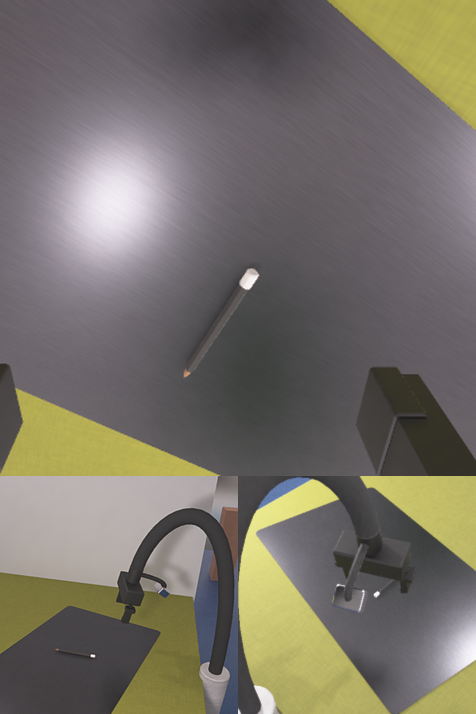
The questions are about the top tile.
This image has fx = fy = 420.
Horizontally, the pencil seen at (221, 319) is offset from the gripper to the right.
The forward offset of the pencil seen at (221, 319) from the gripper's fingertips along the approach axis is 17.1 cm.
